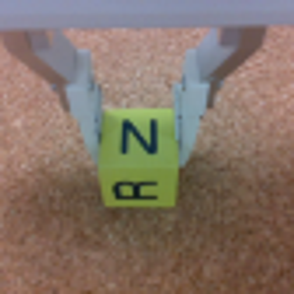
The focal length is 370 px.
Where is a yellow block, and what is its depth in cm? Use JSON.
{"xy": [138, 166], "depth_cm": 16.3}
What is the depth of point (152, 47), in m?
0.253
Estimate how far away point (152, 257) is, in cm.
16.5
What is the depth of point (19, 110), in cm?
22.3
